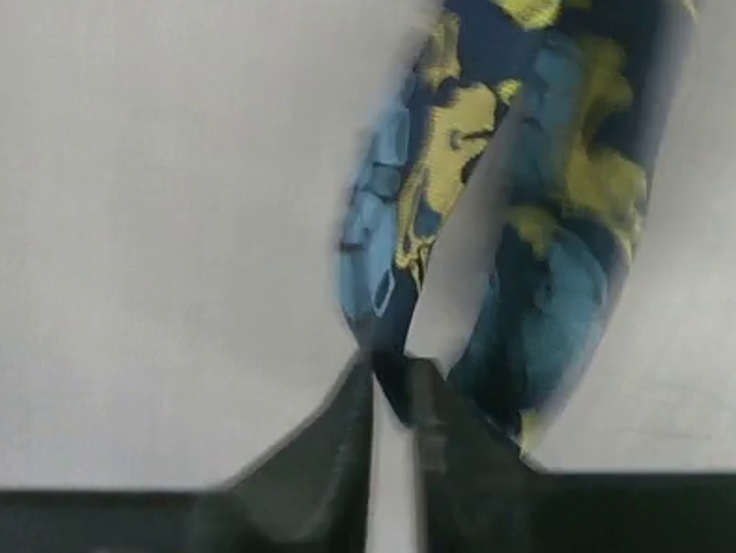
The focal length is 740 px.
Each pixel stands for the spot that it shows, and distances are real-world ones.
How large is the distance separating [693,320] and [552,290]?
1.98 inches

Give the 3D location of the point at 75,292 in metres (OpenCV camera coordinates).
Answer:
(-0.106, 0.006, 0.274)

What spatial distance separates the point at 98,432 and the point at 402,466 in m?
0.143

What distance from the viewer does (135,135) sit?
0.226 metres

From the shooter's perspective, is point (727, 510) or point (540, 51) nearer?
point (727, 510)

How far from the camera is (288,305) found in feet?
0.755

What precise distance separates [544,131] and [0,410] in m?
0.292

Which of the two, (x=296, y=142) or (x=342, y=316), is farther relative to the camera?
(x=342, y=316)

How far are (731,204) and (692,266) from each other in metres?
0.018

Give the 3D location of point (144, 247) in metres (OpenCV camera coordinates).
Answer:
(-0.073, -0.010, 0.246)

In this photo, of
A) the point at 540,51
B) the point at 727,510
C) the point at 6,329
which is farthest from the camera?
the point at 6,329

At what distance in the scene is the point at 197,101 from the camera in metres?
0.209

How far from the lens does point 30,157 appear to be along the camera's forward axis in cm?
25.1

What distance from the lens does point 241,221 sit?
222mm

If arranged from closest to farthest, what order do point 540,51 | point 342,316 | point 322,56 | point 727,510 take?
point 727,510, point 540,51, point 322,56, point 342,316

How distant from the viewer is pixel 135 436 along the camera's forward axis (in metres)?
0.299

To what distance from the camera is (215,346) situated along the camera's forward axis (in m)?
0.253

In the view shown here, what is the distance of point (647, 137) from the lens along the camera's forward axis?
13.7 cm

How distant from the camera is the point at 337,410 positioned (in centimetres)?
12.1

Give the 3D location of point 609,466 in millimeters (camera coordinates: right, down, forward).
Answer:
(69, 54, 204)

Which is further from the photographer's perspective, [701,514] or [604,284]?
[604,284]

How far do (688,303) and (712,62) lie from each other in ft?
0.187

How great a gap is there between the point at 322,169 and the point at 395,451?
94mm
